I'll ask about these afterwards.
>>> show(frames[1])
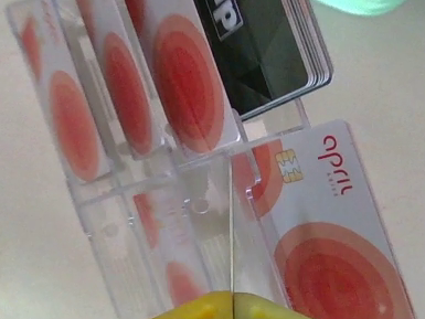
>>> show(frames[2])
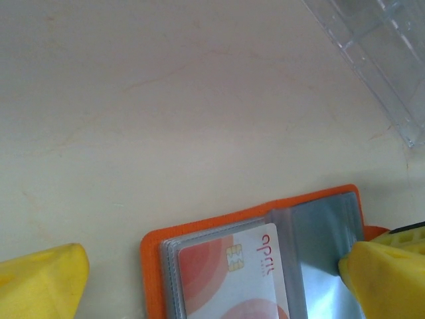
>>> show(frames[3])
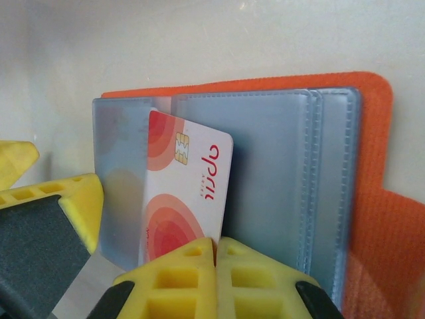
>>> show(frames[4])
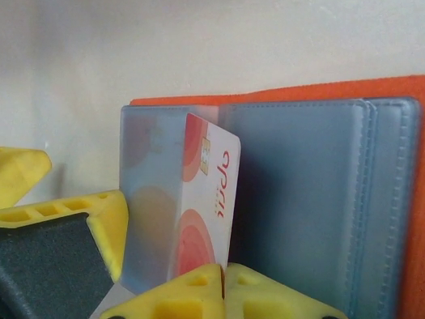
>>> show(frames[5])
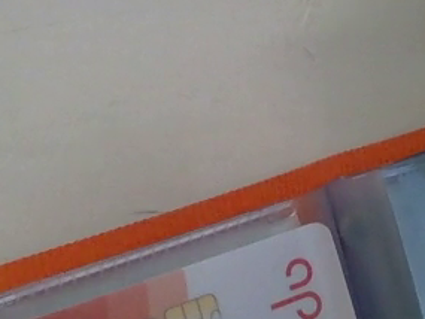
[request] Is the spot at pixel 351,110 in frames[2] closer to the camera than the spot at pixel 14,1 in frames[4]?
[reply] Yes.
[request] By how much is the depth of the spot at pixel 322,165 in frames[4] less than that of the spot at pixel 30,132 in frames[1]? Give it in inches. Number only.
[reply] 5.6
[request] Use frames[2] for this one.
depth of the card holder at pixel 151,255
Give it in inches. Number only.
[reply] 4.8
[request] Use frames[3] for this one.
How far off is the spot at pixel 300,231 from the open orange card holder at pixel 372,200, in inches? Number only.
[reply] 0.9
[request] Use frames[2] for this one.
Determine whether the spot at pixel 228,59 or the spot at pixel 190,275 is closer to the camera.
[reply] spot at pixel 190,275
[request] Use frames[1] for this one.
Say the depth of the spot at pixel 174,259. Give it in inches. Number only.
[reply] 7.4
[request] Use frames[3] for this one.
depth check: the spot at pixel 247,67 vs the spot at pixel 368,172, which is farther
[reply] spot at pixel 247,67
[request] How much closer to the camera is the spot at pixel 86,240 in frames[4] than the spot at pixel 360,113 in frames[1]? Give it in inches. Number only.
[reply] 4.9
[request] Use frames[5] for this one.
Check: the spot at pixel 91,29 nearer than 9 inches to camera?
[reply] Yes.
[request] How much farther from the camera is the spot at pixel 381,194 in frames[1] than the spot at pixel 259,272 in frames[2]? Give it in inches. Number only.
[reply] 4.6
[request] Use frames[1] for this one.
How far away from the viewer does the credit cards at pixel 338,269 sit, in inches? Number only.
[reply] 5.9
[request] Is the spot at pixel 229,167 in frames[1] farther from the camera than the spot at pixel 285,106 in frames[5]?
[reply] Yes.
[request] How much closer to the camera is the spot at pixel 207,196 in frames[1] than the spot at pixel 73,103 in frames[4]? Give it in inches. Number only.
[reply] 1.8
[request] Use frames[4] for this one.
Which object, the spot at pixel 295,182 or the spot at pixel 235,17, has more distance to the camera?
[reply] spot at pixel 235,17
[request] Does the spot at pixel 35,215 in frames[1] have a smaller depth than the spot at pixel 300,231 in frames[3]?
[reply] No.
